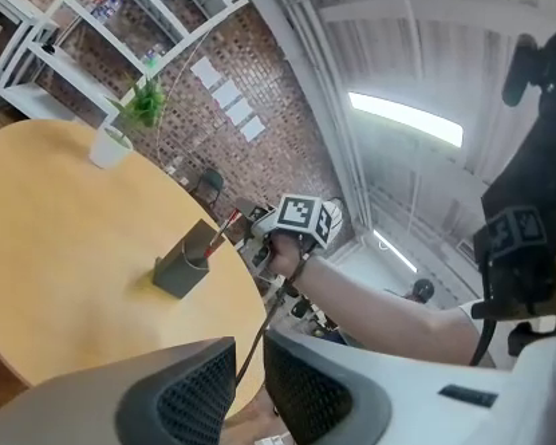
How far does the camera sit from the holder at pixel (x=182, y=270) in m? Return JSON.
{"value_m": 0.38}
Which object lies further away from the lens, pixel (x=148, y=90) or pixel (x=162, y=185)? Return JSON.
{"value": "pixel (x=162, y=185)"}
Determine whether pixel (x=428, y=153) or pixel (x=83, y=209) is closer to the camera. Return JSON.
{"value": "pixel (x=83, y=209)"}
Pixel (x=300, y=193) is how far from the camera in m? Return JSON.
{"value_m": 3.60}
